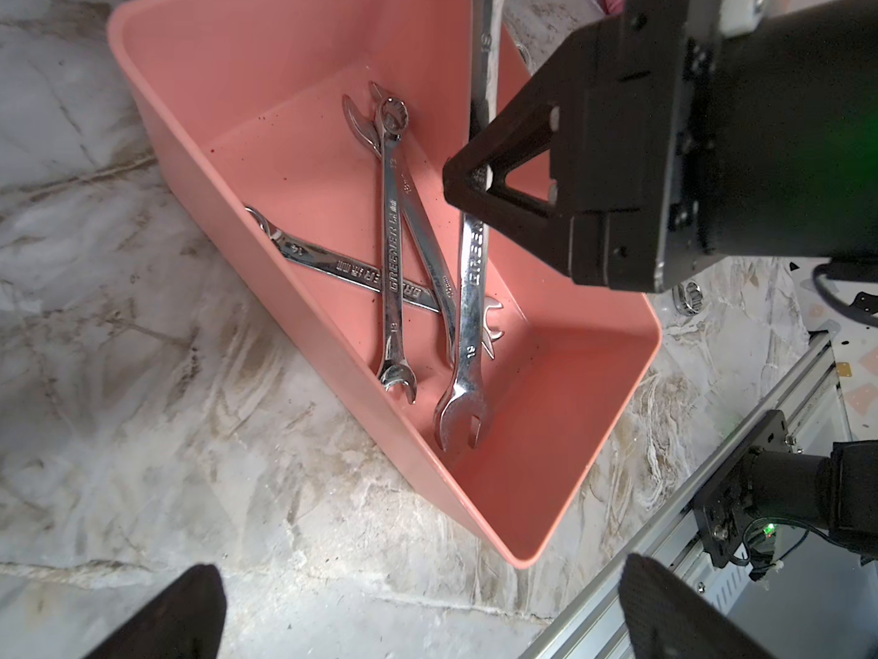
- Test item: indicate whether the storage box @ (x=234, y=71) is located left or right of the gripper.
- I'm going with left.
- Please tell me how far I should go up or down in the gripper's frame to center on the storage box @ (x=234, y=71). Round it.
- It's 4 inches up.
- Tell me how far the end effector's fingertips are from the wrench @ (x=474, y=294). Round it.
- Close to 6 inches.
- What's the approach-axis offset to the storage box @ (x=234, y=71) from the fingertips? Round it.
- Roughly 5 inches ahead of the tips.
